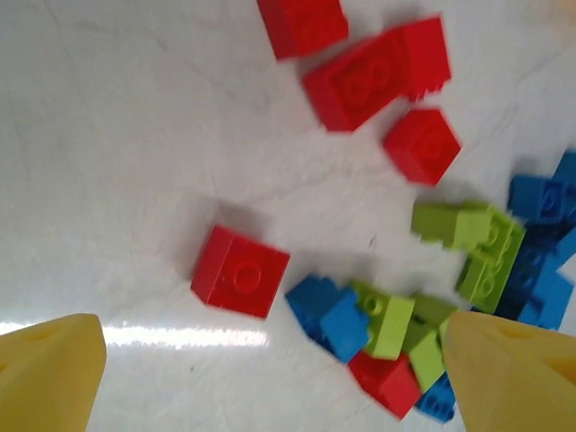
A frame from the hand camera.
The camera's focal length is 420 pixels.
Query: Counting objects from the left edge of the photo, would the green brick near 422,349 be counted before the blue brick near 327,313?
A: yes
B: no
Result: B: no
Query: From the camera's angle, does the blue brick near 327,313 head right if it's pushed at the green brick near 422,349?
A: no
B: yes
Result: B: yes
